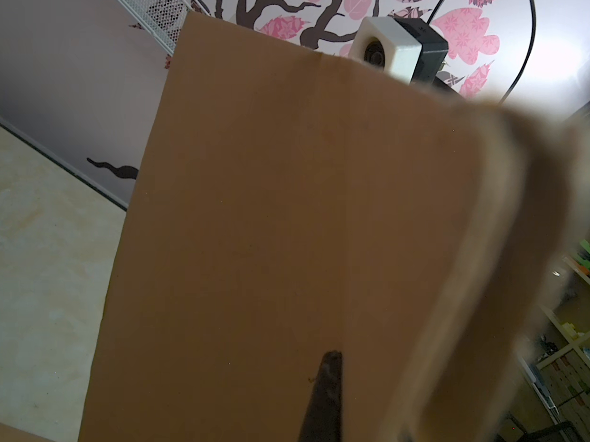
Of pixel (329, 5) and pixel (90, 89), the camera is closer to pixel (329, 5).
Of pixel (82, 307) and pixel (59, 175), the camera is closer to pixel (82, 307).
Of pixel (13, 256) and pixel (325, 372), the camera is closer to pixel (325, 372).
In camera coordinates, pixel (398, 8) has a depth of 510 millimeters.
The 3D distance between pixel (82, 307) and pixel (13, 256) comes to 99 millimeters.
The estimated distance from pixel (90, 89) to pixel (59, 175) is 148 millimeters.
